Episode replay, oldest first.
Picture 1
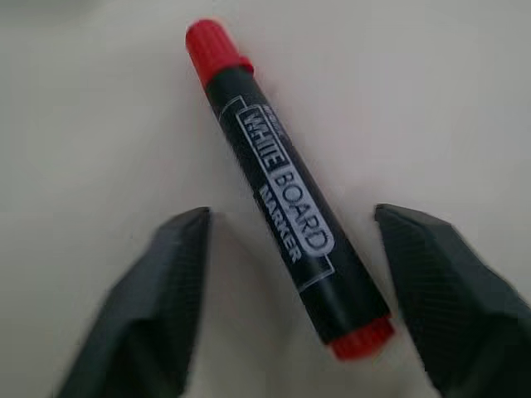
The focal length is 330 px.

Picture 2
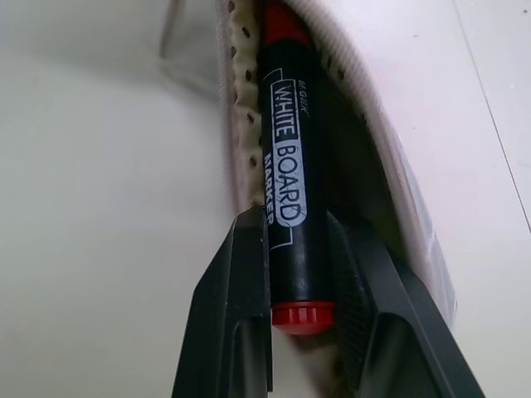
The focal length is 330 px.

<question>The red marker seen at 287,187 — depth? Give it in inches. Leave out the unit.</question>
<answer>3.4</answer>
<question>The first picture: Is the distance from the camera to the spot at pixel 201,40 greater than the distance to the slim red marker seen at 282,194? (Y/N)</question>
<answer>Y.</answer>
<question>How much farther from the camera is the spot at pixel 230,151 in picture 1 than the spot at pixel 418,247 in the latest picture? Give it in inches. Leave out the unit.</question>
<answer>1.5</answer>
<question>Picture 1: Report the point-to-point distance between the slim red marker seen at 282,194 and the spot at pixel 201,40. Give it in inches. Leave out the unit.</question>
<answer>2.5</answer>
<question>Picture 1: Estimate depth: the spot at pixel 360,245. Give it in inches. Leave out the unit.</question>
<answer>3.9</answer>
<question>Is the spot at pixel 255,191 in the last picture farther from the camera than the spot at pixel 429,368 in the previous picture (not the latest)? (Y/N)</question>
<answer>Y.</answer>
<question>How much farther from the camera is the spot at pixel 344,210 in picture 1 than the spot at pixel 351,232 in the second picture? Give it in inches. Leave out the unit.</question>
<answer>1.2</answer>
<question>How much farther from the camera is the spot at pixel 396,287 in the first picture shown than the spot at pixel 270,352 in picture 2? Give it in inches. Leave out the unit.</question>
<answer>1.1</answer>
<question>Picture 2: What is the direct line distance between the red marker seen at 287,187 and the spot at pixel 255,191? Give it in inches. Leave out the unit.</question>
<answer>0.6</answer>
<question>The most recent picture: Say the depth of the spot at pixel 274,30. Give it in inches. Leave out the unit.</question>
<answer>4.1</answer>
